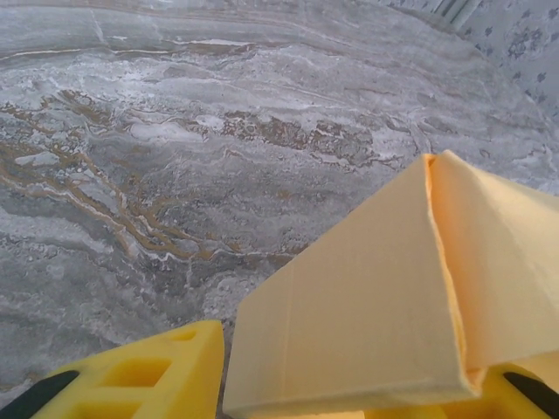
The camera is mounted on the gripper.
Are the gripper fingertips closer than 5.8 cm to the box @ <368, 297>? yep
